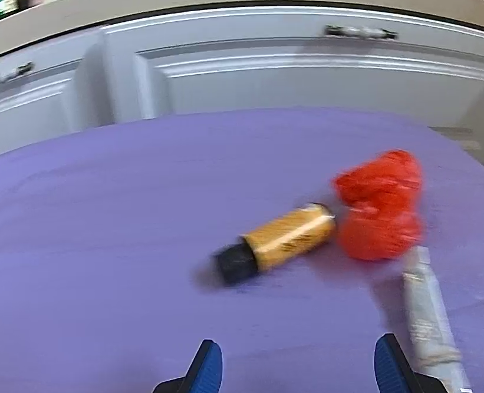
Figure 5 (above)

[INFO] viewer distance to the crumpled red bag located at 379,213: 18.5 centimetres
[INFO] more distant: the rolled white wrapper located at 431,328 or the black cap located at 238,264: The black cap
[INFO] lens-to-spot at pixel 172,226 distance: 23.7 centimetres
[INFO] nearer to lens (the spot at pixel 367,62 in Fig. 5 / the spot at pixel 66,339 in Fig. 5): The spot at pixel 66,339 in Fig. 5
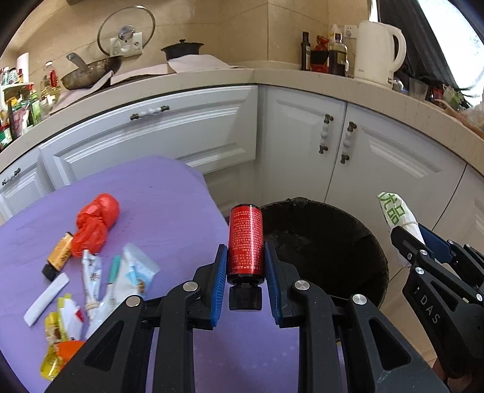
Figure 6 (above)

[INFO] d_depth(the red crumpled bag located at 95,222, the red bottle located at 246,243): 5.6 centimetres
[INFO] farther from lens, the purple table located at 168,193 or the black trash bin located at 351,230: The black trash bin
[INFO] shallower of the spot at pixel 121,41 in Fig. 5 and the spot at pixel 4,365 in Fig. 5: The spot at pixel 4,365 in Fig. 5
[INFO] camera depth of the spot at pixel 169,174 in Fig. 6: 30.7 centimetres
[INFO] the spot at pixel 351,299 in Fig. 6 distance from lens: 6.1 centimetres
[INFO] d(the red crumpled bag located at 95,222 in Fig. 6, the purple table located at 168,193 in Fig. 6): 11.6 centimetres
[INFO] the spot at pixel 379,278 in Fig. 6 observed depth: 22.2 centimetres
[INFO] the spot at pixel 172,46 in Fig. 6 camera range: 61.0 centimetres
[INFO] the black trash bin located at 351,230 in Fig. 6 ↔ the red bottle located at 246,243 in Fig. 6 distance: 29.2 centimetres
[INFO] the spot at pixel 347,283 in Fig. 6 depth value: 31.0 centimetres
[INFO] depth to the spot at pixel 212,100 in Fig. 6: 56.3 centimetres
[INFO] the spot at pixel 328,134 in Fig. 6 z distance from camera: 48.2 centimetres
